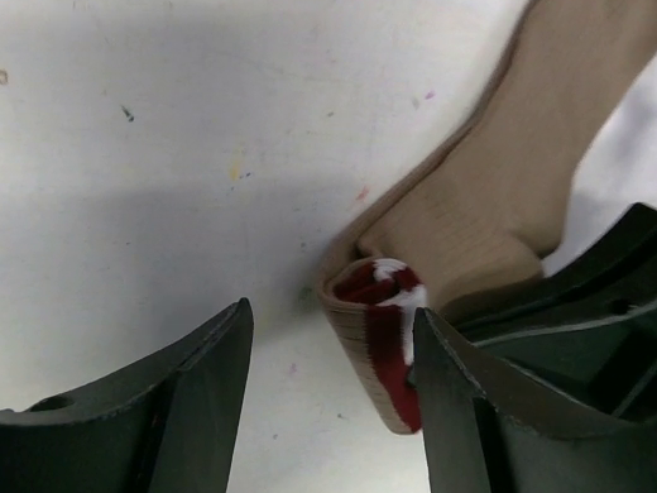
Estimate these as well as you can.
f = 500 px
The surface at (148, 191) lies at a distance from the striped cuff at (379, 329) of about 8.0 centimetres.
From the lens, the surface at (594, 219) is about 25.9 centimetres away.
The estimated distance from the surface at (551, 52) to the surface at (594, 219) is 10.6 centimetres.
